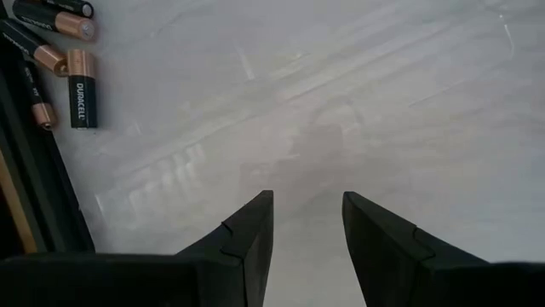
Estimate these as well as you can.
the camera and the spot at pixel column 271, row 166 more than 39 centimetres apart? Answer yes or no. No.
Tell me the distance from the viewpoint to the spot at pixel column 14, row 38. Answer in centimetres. Roughly 17.4 centimetres.
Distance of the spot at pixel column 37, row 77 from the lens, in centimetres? Roughly 18.2 centimetres.
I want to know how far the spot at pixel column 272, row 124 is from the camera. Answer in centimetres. Roughly 16.7 centimetres.
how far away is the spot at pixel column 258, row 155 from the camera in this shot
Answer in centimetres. Roughly 17.0 centimetres.
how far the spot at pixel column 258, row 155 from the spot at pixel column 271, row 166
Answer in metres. Roughly 0.010 metres.
